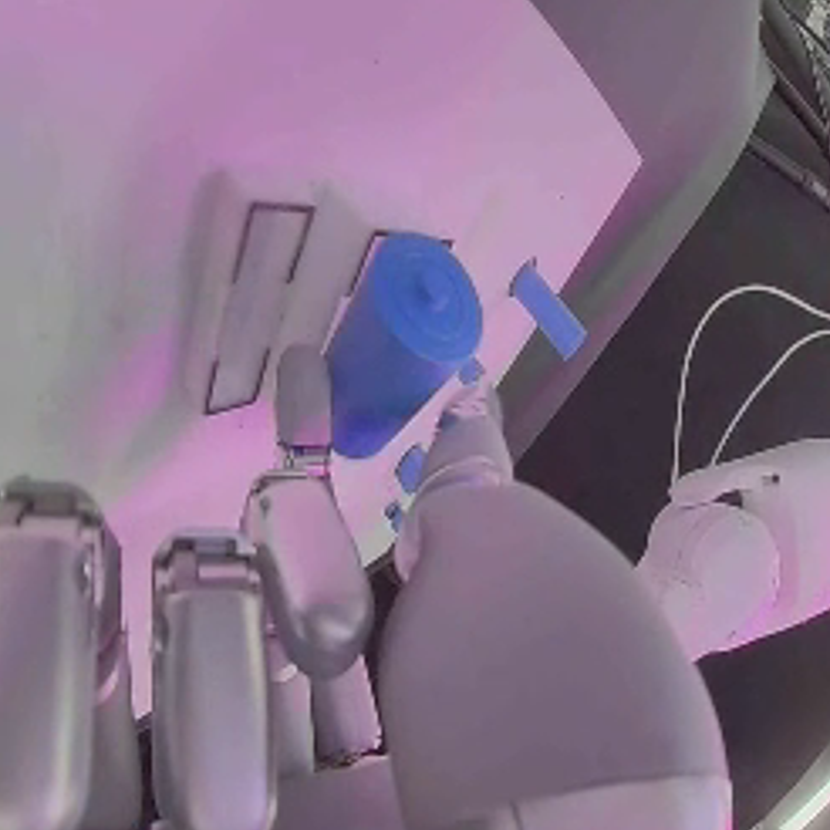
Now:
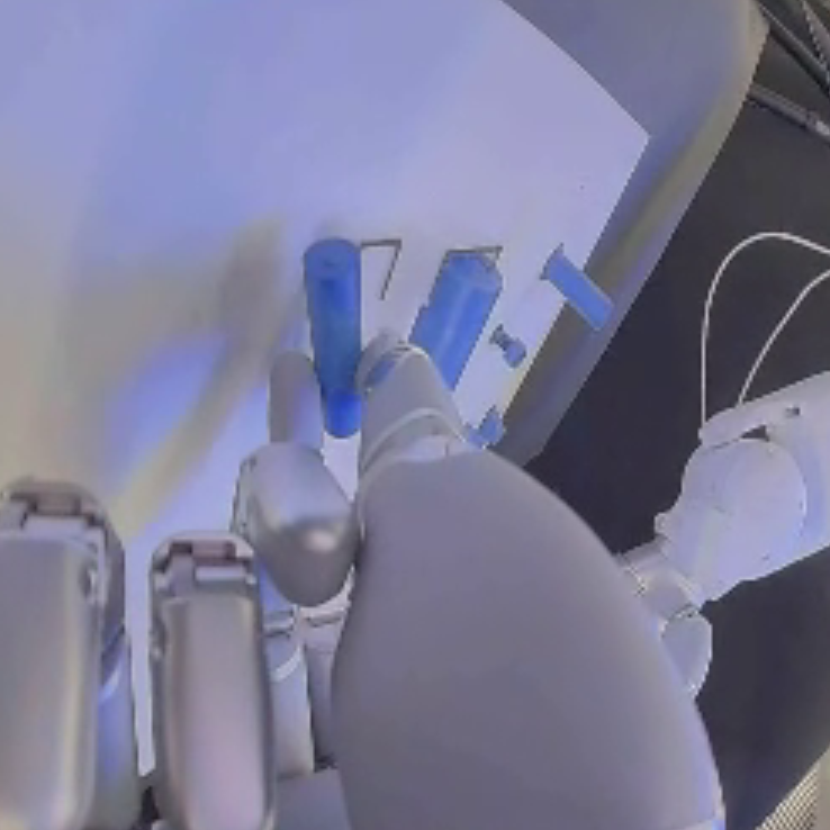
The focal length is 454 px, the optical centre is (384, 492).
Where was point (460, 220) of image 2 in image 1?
[406, 205]
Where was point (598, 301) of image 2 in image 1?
[573, 332]
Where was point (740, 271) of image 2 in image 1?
[725, 321]
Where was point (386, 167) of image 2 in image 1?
[301, 117]
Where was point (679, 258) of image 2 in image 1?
[663, 301]
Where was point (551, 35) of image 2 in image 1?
[534, 0]
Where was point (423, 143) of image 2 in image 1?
[354, 95]
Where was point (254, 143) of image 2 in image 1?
[108, 62]
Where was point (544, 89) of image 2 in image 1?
[522, 65]
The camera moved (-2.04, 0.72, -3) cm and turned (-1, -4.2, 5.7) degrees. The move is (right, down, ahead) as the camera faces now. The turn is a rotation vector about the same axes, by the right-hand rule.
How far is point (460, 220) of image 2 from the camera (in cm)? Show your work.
Same point in image 1: (406, 205)
Lens distortion: too large to triangulate
Estimated depth ≈ 16.6 cm
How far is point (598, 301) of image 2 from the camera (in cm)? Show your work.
Same point in image 1: (573, 332)
Lens distortion: too large to triangulate
Estimated depth ≈ 22.6 cm
